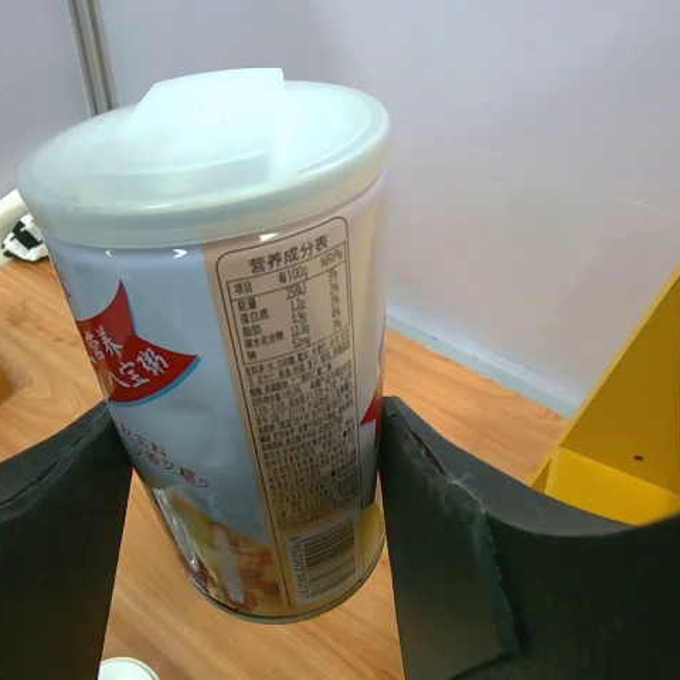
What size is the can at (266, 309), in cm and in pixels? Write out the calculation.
Actual size ≈ 13.1 cm
Edge pixels: (172, 79), (373, 568)
Size in pixels = √((373 - 172)² + (568 - 79)²) = 529 px
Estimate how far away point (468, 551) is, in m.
0.075
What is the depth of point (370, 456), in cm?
12.4
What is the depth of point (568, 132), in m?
0.475
